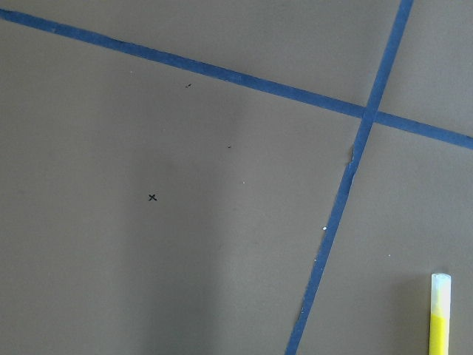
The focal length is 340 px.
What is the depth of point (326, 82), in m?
0.29
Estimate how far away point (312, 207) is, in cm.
30.9
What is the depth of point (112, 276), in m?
0.33
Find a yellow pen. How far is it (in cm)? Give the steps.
Location: (440, 280)
Edges: (431, 314), (449, 314)
Size in pixels = 449 - 431 = 18 px
Actual size ≈ 1.6 cm
Distance = focal length · actual size / size in pixels = 340 · 1.6 / 18 = 30.2 cm
